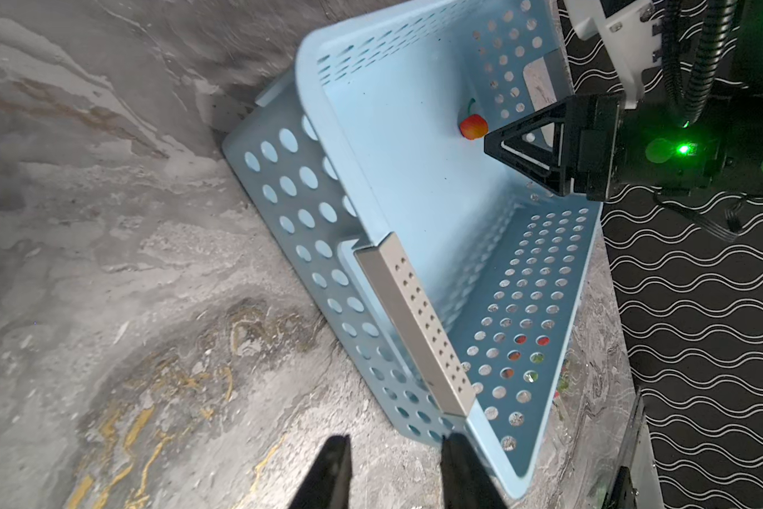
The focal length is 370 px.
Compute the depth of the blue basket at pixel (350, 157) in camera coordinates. about 12.5 cm
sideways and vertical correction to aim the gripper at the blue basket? 1.7 cm left; 5.7 cm up
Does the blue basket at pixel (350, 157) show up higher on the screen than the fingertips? yes
